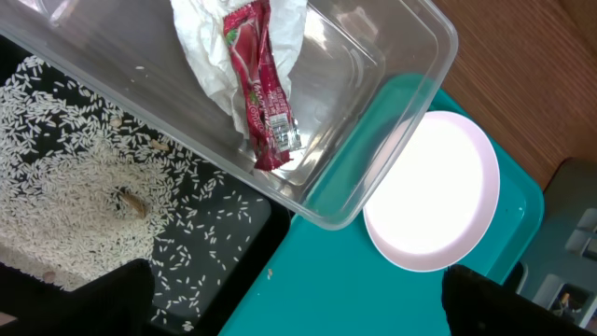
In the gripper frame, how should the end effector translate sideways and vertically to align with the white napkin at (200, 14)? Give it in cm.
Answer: Move 7.9 centimeters to the left and 7.7 centimeters up.
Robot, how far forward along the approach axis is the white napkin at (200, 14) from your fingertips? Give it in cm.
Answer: Around 19.6 centimeters to go.
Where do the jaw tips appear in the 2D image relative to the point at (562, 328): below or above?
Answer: The jaw tips appear above the point at (562, 328) in the 2D image.
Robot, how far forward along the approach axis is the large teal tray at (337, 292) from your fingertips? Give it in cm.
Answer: Around 17.9 centimeters to go.
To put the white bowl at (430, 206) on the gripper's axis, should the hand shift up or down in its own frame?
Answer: In the end effector's frame, pointing straight at the white bowl at (430, 206) requires the gripper to move down.
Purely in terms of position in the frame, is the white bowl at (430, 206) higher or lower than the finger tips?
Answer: In the frame, the white bowl at (430, 206) appears higher than the finger tips.
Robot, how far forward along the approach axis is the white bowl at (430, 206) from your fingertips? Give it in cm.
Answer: Around 24.0 centimeters to go.
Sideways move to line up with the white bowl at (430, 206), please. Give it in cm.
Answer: 15.9 centimeters to the right, roughly.
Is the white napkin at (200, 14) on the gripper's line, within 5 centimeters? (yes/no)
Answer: no
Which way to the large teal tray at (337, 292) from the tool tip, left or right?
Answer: right
